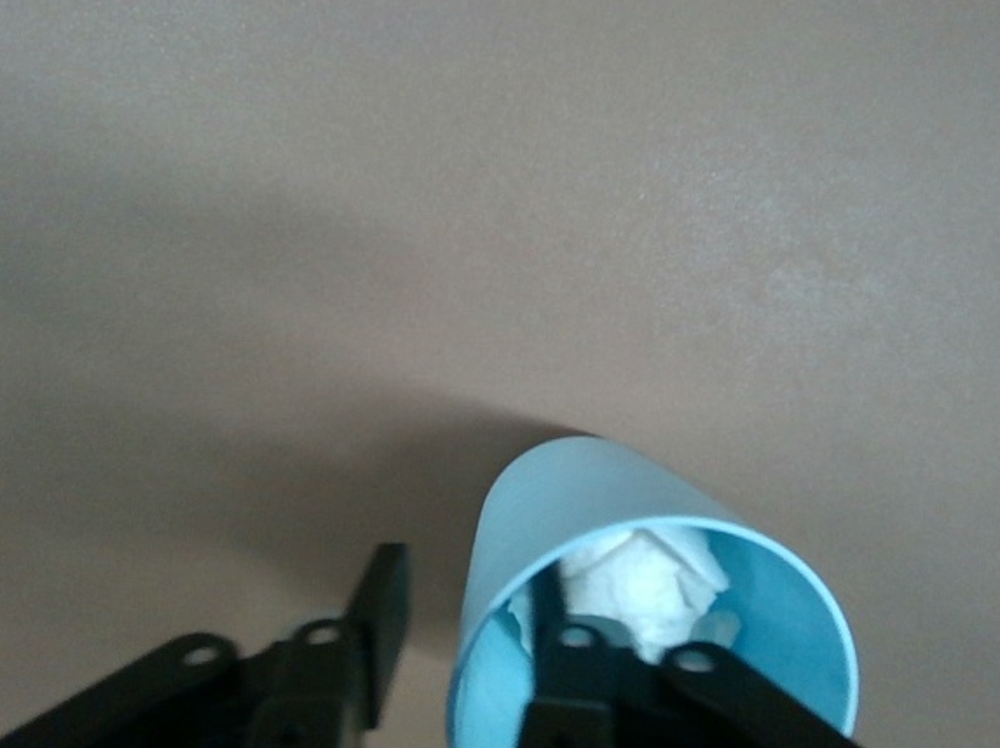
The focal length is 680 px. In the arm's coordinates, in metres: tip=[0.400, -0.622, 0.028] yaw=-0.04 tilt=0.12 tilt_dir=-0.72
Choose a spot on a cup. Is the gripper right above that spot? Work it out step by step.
Cup: at (627, 513)
Where the gripper would land: (467, 609)
Offset right in the image: about 0.032 m
Offset up in the image: about 0.036 m
Image right, in the arm's axes = (cos(yaw), sin(yaw)) = (cos(-0.04), sin(-0.04)) = (0.999, -0.040)
Image up, in the arm's axes = (-sin(yaw), cos(yaw)) = (0.040, 0.999)
Move = offset right * image right + offset up * image up = 0.032 * (0.999, -0.040) + 0.036 * (0.040, 0.999) = (0.033, 0.035) m
Goal = tip + move = (0.400, -0.622) + (0.033, 0.035) = (0.433, -0.587) m
Distance to move = sqrt(0.033^2 + 0.035^2) = 0.048 m
Lined up (within 0.02 m)? 0.048 >= 0.02, so no
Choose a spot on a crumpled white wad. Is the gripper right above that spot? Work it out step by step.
Crumpled white wad: at (644, 583)
Where the gripper would land: (467, 609)
Offset right in the image: about 0.044 m
Offset up in the image: about 0.006 m
Image right, in the arm's axes = (cos(yaw), sin(yaw)) = (cos(-0.04), sin(-0.04)) = (0.999, -0.040)
Image up, in the arm's axes = (-sin(yaw), cos(yaw)) = (0.040, 0.999)
Move = offset right * image right + offset up * image up = 0.044 * (0.999, -0.040) + 0.006 * (0.040, 0.999) = (0.044, 0.004) m
Goal = tip + move = (0.400, -0.622) + (0.044, 0.004) = (0.444, -0.618) m
Distance to move = sqrt(0.044^2 + 0.004^2) = 0.044 m
Lined up (within 0.02 m)? 0.044 >= 0.02, so no
